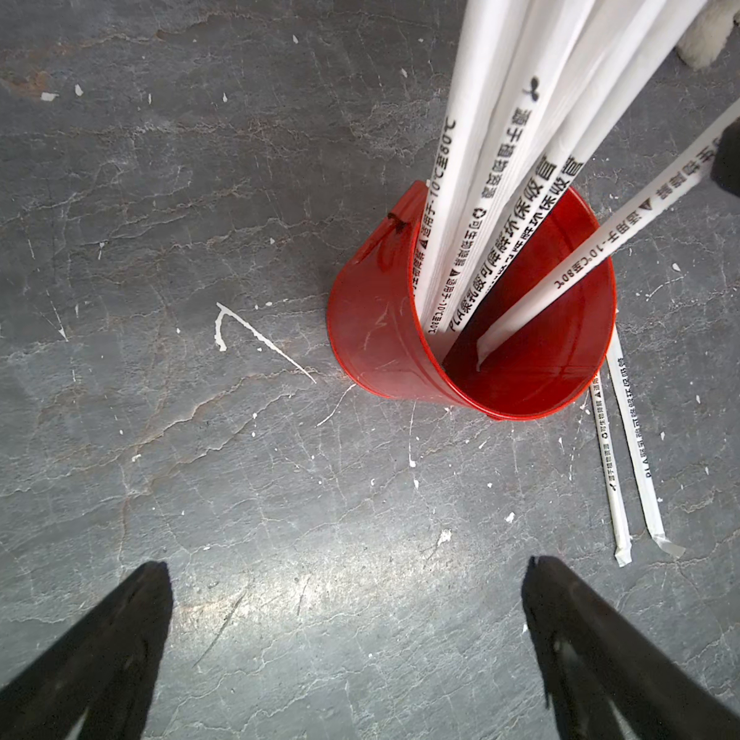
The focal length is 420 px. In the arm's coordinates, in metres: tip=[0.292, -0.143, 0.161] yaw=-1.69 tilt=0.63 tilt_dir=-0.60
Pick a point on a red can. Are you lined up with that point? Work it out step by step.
Red can: at (400, 345)
Spot straight below the gripper: (265, 472)
Error right in the picture: about 0.041 m
Error up in the picture: about 0.060 m
Picture right, in the arm's axes = (cos(yaw), sin(yaw)) = (cos(-1.69), sin(-1.69)) = (-0.119, -0.993)
Picture up, in the arm's axes = (-sin(yaw), cos(yaw)) = (0.993, -0.119)
Move = error right * picture right + error up * picture up = 0.041 * (-0.119, -0.993) + 0.060 * (0.993, -0.119) = (0.055, -0.048) m
Goal = tip + move = (0.292, -0.143) + (0.055, -0.048) = (0.347, -0.191) m
Distance to move = sqrt(0.055^2 + (-0.048)^2) = 0.073 m
Lined up (within 0.02 m)? 0.073 >= 0.02, so no
